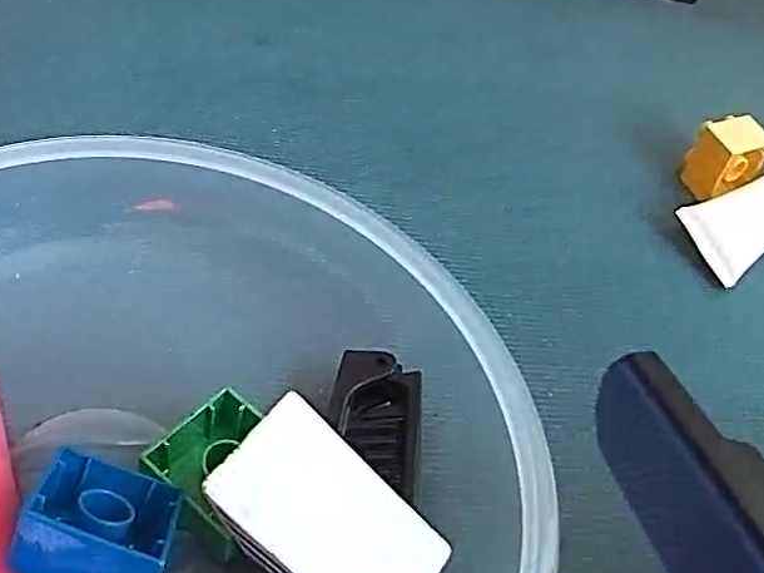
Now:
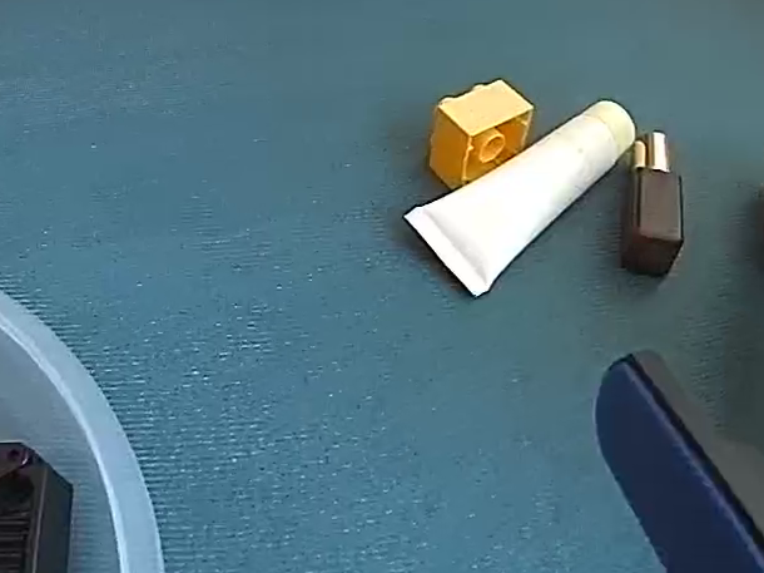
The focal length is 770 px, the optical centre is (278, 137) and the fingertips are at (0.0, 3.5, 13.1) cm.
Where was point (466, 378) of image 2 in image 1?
[722, 354]
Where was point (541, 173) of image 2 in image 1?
out of view
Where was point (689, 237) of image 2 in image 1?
out of view
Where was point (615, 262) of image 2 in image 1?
out of view
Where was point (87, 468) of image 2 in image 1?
[461, 381]
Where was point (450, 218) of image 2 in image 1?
[709, 222]
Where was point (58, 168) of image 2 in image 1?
[354, 116]
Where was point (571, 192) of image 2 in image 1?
out of view
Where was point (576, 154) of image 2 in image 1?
out of view
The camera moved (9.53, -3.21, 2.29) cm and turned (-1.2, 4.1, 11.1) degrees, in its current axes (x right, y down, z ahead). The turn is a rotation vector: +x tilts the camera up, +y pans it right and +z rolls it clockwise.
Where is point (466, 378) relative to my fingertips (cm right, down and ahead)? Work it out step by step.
Same point in image 1: (722, 354)
Lens distortion: too large to triangulate
Estimated depth ≈ 22.4 cm
Right of the camera ≈ 5.8 cm
Down from the camera ≈ 7.4 cm
Offset = (right, down, depth) - fingertips = (5.8, 7.4, 22.4) - (0.0, 3.5, 13.1) = (5.8, 3.9, 9.3) cm
Between the fingers? no
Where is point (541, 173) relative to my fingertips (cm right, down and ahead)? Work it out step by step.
Same point in image 1: out of view, so can't triangulate
Estimated depth ≈ 26.3 cm
Right of the camera ≈ 9.4 cm
Down from the camera ≈ 1.3 cm
Offset = (right, down, depth) - fingertips = (9.4, 1.3, 26.3) - (0.0, 3.5, 13.1) = (9.4, -2.2, 13.2) cm
Between the fingers? no
